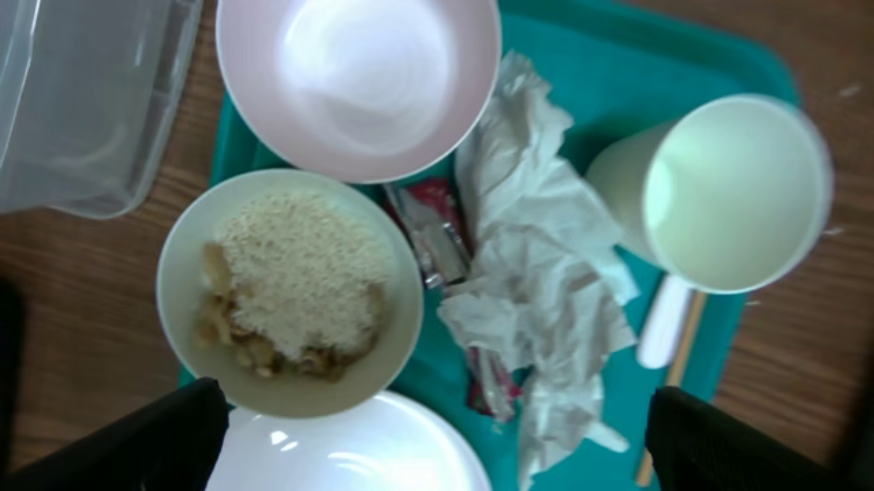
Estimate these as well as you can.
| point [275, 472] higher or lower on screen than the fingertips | Lower |
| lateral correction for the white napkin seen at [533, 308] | Right by 1.6 in |
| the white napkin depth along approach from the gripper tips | 3.2 in |
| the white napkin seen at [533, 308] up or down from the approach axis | Down |
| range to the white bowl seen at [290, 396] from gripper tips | 5.9 in |
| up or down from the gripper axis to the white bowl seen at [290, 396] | Down |
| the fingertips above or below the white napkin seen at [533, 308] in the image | Below |
